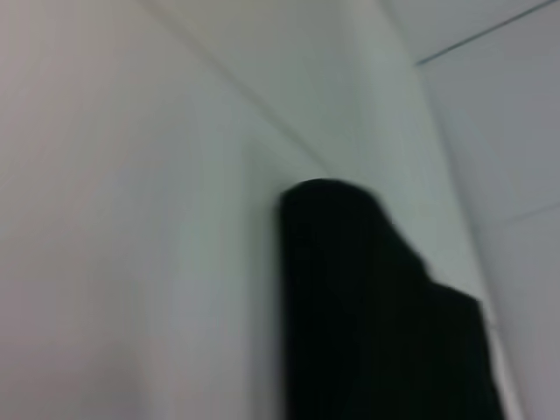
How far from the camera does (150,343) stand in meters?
0.191

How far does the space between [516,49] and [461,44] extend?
105 mm

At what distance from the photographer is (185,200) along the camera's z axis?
0.238 metres

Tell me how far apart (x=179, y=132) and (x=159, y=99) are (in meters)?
0.018

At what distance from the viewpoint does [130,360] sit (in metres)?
0.181

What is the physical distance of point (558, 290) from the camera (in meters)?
0.836

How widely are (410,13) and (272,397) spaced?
92.4cm

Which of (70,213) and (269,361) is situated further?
(269,361)

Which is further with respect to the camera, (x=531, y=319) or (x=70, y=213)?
(x=531, y=319)

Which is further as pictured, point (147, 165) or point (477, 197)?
point (477, 197)

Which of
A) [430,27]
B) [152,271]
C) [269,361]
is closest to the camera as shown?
[152,271]

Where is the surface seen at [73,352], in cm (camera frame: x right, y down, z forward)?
(-6.1, 4.2, 16.2)

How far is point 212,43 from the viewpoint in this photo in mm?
315

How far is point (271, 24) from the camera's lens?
1.349 feet

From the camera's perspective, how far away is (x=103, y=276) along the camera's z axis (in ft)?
0.600

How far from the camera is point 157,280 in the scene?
20.5 centimetres

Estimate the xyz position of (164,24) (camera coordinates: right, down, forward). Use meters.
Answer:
(-0.056, -0.097, 0.275)

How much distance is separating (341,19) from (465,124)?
498 mm

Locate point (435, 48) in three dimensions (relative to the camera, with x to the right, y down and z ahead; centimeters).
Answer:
(32.2, -33.0, 107.2)

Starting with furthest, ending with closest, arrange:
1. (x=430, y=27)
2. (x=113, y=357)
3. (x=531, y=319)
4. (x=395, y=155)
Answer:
1. (x=430, y=27)
2. (x=531, y=319)
3. (x=395, y=155)
4. (x=113, y=357)

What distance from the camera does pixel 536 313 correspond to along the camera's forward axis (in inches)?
33.17

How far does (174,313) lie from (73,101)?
8.8 centimetres

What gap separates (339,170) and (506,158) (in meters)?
0.627
